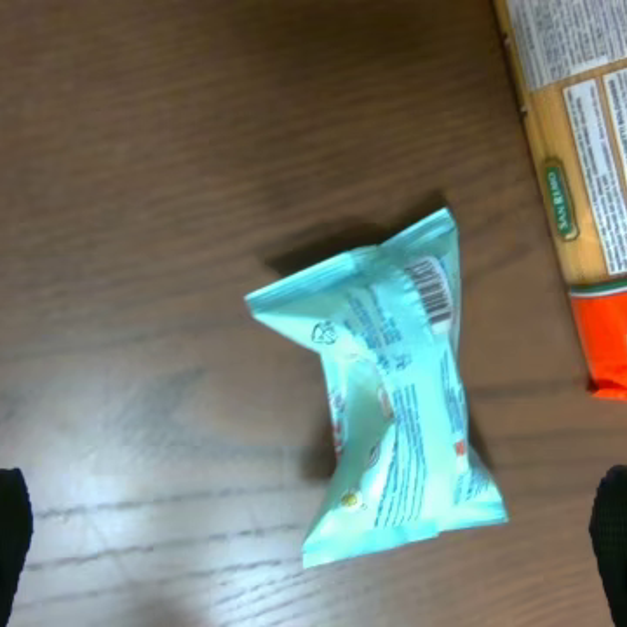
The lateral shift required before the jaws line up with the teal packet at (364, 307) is 1.7 cm to the right.
